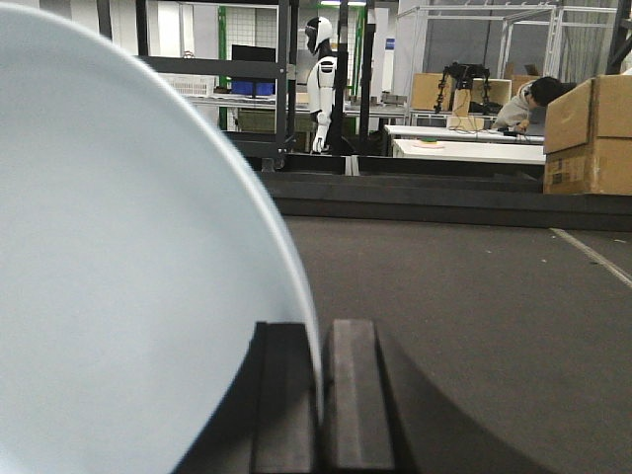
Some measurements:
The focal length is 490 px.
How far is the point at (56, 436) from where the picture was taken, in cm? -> It's about 14.4 centimetres away.
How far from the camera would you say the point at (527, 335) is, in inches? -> Depth: 25.2 inches.
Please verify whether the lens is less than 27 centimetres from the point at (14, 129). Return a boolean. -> true
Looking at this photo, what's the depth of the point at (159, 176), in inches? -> Approximately 5.4 inches.
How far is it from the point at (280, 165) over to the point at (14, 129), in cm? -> Around 182.6 centimetres.
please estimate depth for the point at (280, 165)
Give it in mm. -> Around 1961 millimetres.
